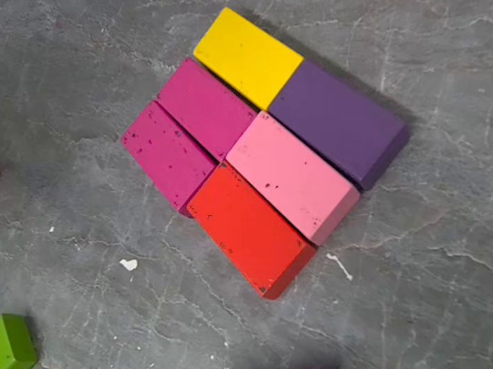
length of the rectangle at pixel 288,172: 6.2 cm.
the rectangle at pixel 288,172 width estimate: 2.8 cm.
